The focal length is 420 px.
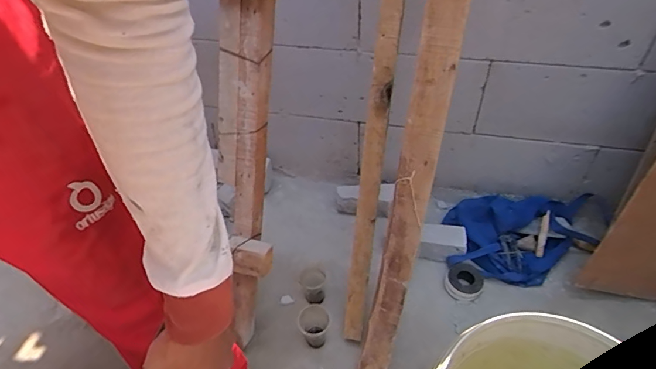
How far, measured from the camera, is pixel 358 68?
1.011 m

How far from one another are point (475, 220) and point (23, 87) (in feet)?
3.206

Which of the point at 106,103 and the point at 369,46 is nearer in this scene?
the point at 106,103

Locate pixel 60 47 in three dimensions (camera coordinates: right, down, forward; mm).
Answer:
(-183, -93, 284)

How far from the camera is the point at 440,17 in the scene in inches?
22.45

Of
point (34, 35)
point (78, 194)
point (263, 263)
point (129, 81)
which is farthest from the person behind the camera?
point (263, 263)

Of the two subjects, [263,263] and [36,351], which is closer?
[263,263]

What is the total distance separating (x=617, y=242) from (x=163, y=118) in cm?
94.5

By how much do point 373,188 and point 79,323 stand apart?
0.751m

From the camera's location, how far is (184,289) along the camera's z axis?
313 mm

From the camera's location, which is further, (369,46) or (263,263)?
(369,46)

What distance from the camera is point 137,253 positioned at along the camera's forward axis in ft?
1.672

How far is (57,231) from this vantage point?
1.451 ft

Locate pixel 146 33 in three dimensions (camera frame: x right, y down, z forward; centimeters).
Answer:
(-11.8, -9.8, 27.1)

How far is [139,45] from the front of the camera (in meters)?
0.271

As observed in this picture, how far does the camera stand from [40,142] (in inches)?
15.72

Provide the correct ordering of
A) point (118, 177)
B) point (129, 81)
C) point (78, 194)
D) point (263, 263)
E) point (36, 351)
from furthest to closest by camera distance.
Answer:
point (36, 351), point (263, 263), point (78, 194), point (118, 177), point (129, 81)

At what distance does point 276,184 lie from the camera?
1262 mm

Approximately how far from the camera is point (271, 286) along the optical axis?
1016mm

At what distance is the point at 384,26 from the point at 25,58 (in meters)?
0.548

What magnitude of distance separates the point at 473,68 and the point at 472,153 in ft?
0.762

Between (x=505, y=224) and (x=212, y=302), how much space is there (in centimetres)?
89.1

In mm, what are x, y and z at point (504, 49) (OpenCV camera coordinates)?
(380, -291, 895)
